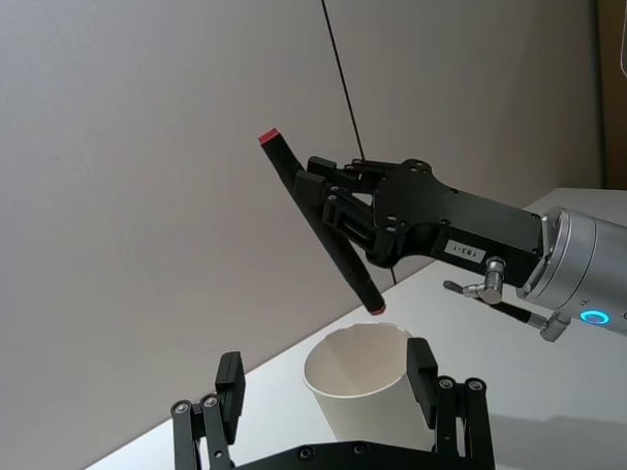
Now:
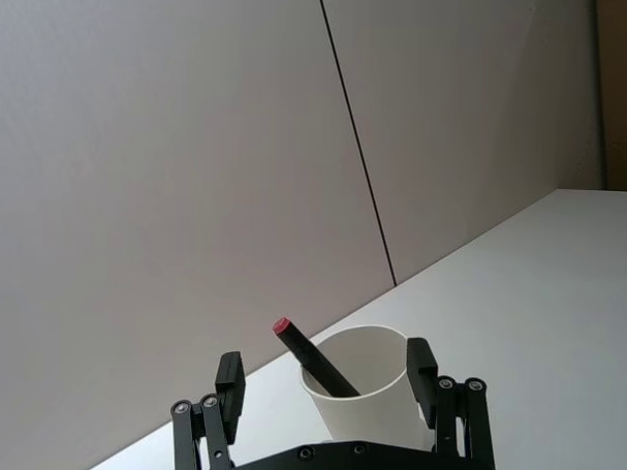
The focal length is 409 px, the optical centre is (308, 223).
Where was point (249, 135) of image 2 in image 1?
[249, 132]
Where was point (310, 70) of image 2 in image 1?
[311, 67]
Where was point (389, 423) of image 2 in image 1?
[390, 422]
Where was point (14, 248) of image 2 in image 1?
[11, 244]
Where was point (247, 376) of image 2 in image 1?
[246, 375]
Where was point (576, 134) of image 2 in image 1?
[577, 134]
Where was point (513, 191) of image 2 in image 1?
[514, 190]
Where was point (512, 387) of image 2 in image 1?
[513, 387]
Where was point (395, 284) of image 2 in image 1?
[394, 282]
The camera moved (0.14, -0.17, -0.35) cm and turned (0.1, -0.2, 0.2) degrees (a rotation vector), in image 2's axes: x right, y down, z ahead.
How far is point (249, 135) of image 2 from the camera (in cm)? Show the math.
In image 1: (249, 132)
Lens distortion: small
With the camera's turn undone = (249, 132) rotated by (-0.1, 0.2, -0.2) degrees = (250, 133)
Parallax in y = 133 − 135 = -2 px, too small to triangulate
Estimated depth ≈ 47.5 cm
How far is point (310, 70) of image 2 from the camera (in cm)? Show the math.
In image 1: (311, 67)
Lens distortion: small
With the camera's turn undone = (311, 67) rotated by (-0.1, 0.2, -0.2) degrees = (312, 68)
Parallax in x = 312 − 310 = 2 px, too small to triangulate
Estimated depth ≈ 50.1 cm
